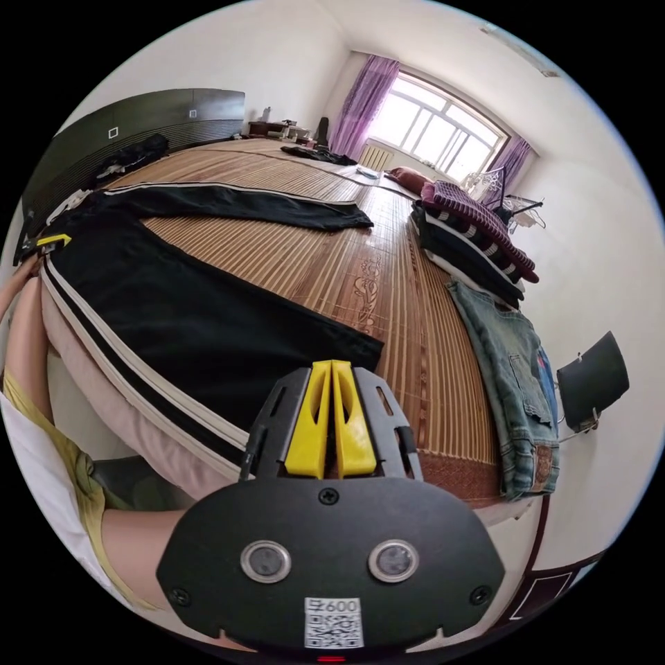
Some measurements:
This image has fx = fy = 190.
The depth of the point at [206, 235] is 31.4 centimetres.
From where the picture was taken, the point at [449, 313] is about 35.8 centimetres away.
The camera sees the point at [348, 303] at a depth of 28.5 centimetres.
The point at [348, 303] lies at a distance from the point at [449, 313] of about 23.1 centimetres.
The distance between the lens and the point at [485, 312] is 40.2 centimetres.
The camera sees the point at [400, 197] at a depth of 77.0 centimetres.
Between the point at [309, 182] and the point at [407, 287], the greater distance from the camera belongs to the point at [309, 182].
